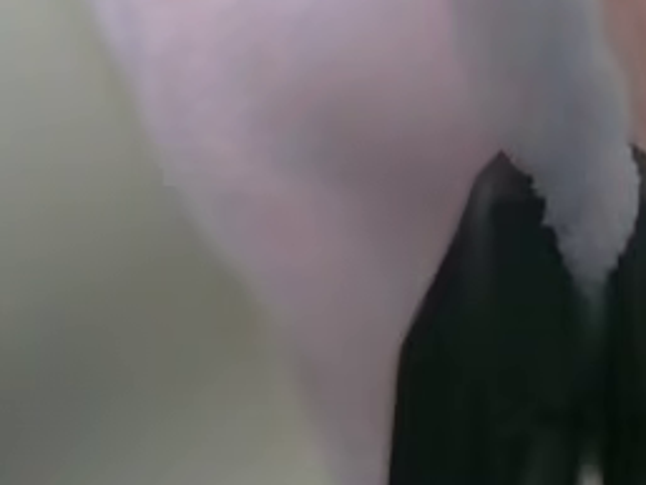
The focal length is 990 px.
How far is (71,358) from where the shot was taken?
0.753 ft

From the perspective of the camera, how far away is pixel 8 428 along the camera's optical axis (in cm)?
23.3

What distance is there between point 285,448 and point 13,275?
0.236ft

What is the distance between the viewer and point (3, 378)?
0.234 m

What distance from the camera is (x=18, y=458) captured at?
232 millimetres

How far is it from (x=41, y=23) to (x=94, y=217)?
4.6cm

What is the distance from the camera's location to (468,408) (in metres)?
0.085

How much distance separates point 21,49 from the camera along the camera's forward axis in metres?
0.233

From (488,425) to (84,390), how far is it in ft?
0.524

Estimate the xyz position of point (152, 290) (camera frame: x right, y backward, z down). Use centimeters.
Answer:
(-3.6, -22.6, 1.0)

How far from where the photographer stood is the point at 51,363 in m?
0.231

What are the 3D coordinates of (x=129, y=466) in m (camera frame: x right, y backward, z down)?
(-0.039, -0.225, 0.046)

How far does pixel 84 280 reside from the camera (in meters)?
0.230

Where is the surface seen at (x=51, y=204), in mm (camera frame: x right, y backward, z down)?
(-59, -232, -9)

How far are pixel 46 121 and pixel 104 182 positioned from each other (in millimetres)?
20

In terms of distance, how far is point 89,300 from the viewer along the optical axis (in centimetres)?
22.9
